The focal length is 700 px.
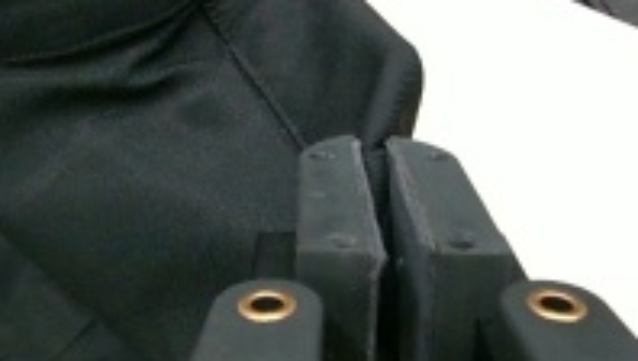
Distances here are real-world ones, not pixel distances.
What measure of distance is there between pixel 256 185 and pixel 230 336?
0.344 feet

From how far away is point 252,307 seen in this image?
71mm

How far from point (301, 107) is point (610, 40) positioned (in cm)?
28.9

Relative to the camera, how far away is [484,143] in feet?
1.123

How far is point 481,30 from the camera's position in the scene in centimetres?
40.5

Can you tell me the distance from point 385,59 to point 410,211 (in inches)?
3.97

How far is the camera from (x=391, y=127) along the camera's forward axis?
171 mm

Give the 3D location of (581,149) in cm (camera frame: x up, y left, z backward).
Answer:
(1.5, -12.7, -34.1)

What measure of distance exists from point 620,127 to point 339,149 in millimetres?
287

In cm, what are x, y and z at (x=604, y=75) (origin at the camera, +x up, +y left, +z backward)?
(5.7, -15.5, -38.1)

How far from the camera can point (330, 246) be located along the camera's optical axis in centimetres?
7.7

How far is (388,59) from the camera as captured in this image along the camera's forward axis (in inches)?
7.03

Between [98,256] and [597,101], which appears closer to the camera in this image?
[98,256]

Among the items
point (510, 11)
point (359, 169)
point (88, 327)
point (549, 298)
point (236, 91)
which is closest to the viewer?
point (549, 298)

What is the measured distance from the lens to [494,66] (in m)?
0.383

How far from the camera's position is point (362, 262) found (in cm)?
7.6

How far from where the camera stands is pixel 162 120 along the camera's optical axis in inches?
7.17

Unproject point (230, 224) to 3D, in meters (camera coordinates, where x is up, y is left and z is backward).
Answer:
(-0.010, 0.021, -0.163)

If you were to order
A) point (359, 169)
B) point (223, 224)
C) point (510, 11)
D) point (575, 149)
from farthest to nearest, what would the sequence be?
point (510, 11), point (575, 149), point (223, 224), point (359, 169)

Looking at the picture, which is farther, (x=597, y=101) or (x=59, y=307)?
(x=597, y=101)

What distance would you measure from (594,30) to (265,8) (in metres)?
0.278

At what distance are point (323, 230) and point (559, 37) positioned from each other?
36.2 centimetres
